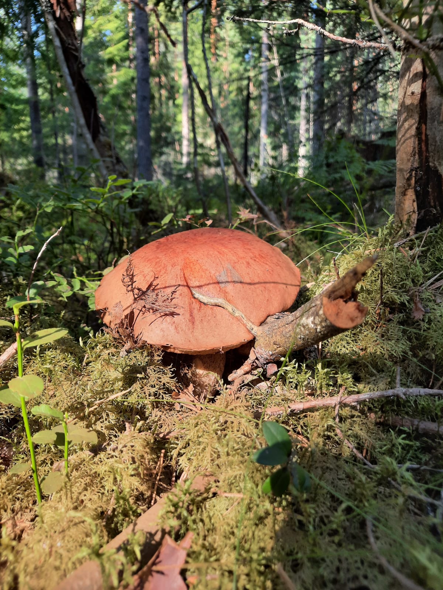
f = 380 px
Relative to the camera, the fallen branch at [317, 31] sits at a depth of 61.4 cm.
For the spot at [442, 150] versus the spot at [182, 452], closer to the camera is the spot at [182, 452].
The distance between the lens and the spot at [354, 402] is 60.4 cm.
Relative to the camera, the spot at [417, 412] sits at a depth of 60.8 cm.
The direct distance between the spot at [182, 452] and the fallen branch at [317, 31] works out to 69.5 cm.
